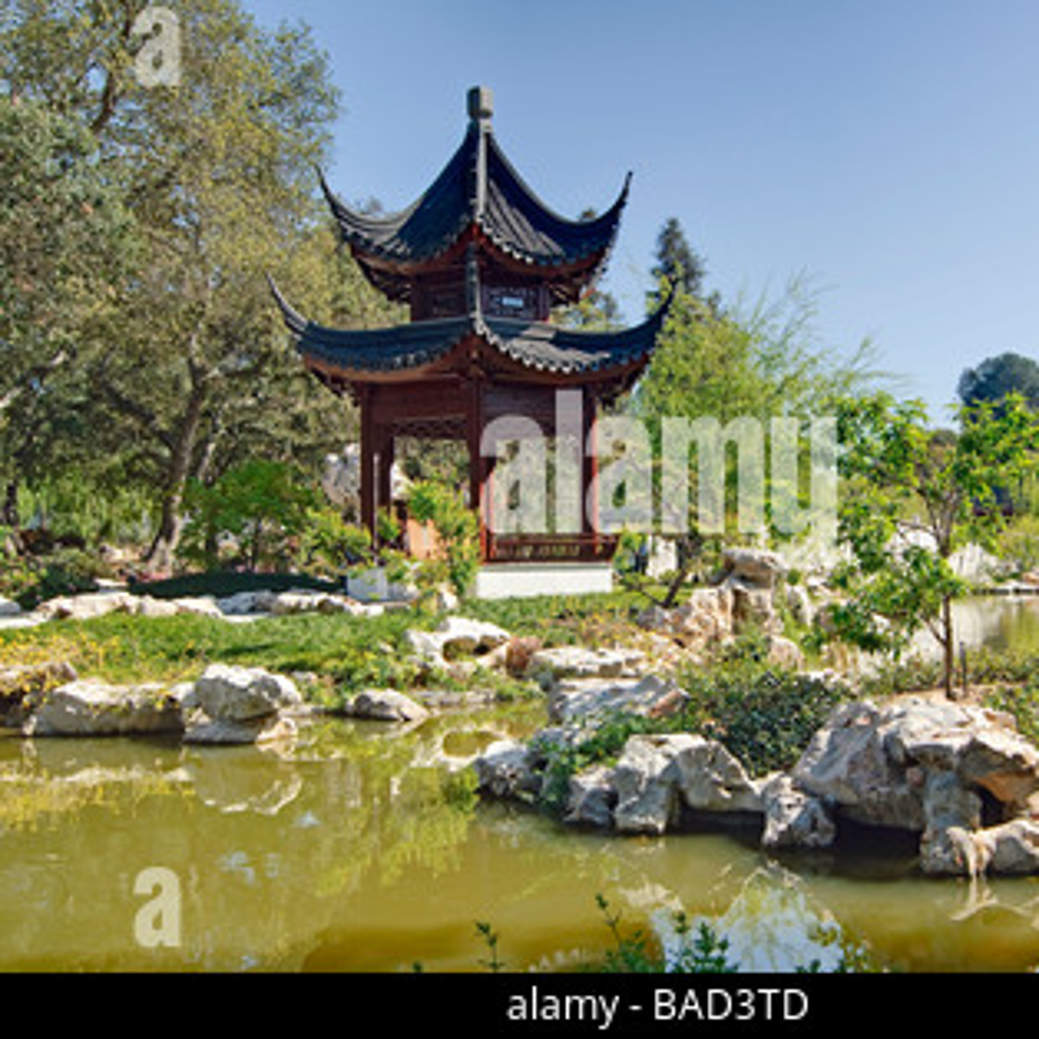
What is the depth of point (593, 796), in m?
5.656
